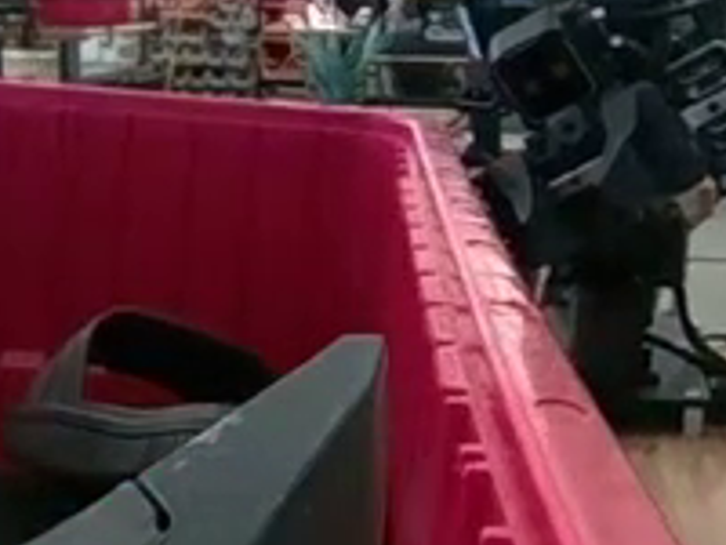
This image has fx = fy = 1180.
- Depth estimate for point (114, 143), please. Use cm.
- 50.3cm from the camera.
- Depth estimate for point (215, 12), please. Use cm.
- 621.3cm from the camera.
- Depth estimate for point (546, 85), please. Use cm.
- 62.5cm from the camera.
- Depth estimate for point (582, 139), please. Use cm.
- 61.8cm from the camera.
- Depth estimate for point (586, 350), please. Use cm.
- 76.8cm from the camera.
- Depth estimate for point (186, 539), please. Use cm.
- 7.1cm from the camera.
